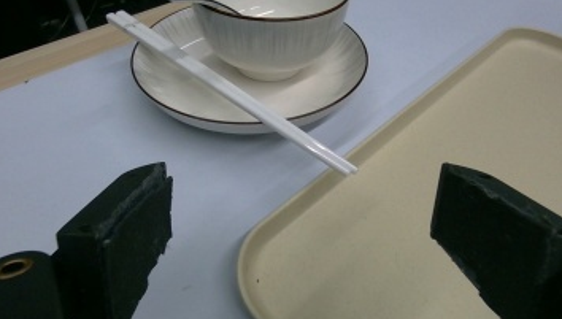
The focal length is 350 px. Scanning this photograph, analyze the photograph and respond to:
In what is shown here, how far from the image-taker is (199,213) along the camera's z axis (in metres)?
0.208

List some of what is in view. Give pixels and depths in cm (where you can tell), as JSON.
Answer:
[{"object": "chopsticks", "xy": [230, 91], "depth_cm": 22.3}, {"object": "saucer", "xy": [172, 76], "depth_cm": 27.8}, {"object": "bowl", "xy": [273, 15]}]

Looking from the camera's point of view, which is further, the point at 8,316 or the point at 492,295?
the point at 492,295

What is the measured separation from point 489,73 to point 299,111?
0.185m

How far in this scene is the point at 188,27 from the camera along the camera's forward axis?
1.014ft

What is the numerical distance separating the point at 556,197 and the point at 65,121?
341 millimetres

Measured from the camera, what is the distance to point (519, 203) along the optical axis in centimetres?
7.4

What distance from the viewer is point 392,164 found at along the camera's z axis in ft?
0.768

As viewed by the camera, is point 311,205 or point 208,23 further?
point 208,23

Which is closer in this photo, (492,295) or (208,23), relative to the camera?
(492,295)

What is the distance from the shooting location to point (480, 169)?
0.768ft

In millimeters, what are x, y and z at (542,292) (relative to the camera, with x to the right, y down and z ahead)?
(50, 26, 67)

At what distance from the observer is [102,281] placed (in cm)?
6.3

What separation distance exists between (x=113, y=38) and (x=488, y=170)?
1.252 feet

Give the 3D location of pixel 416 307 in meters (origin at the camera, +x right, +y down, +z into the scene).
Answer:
(0.067, 0.073, 0.171)

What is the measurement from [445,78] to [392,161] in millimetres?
98

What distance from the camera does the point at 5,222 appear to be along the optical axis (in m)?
0.197

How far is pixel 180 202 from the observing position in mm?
213
